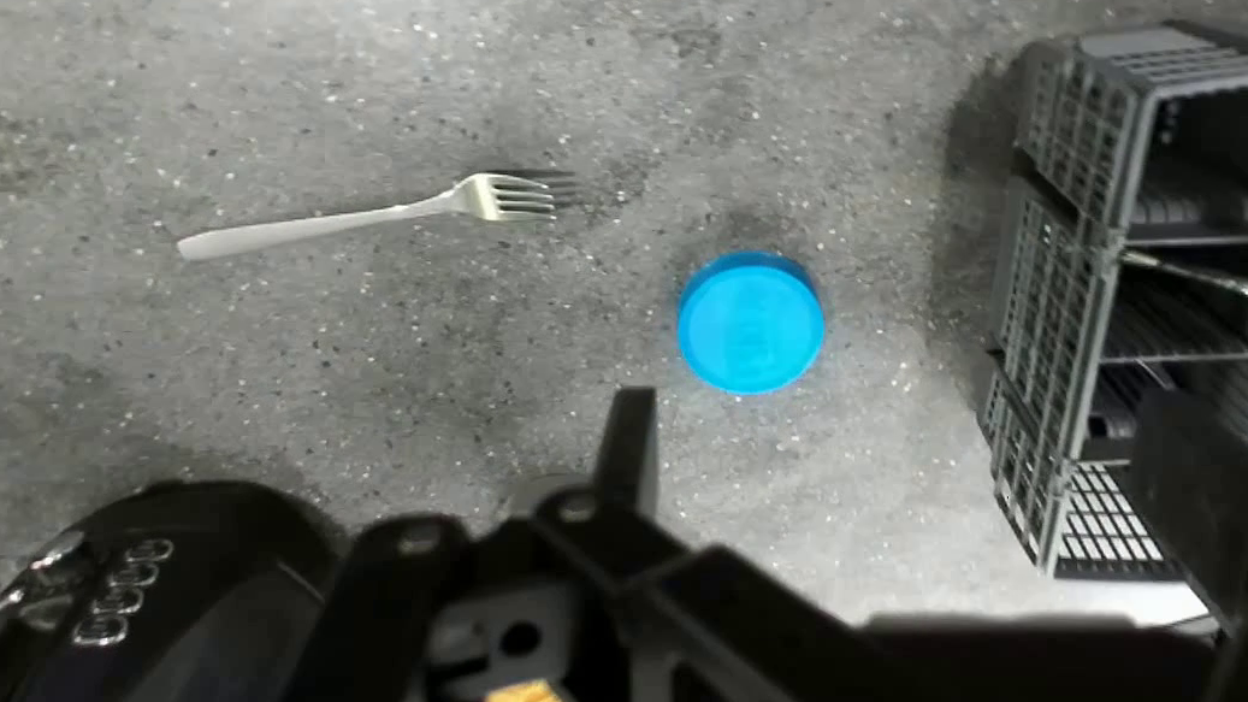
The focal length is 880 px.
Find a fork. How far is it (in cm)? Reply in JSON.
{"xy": [492, 195], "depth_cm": 40.8}
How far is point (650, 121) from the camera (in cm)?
40.1
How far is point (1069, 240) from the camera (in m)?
0.343
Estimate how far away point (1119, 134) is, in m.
0.298
